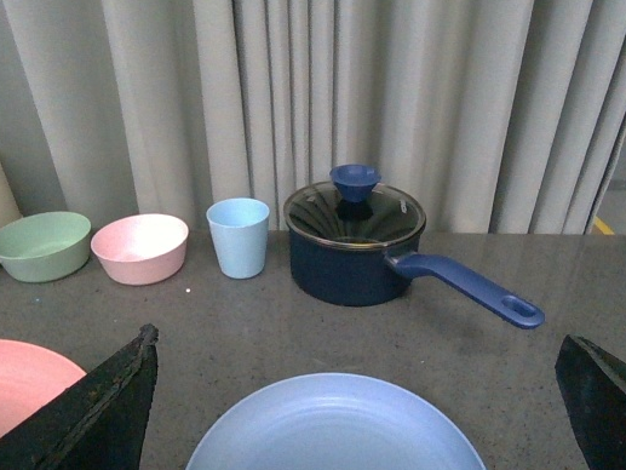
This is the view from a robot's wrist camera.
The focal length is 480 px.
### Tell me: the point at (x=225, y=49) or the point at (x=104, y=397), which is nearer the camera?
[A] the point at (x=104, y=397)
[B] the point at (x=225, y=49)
[A]

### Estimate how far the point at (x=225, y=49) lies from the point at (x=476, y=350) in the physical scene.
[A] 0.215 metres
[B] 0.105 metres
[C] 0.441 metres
[C]

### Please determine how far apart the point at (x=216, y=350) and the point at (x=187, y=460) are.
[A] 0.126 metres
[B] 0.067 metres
[A]

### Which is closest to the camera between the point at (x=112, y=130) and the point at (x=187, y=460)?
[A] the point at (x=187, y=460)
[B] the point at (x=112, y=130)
[A]

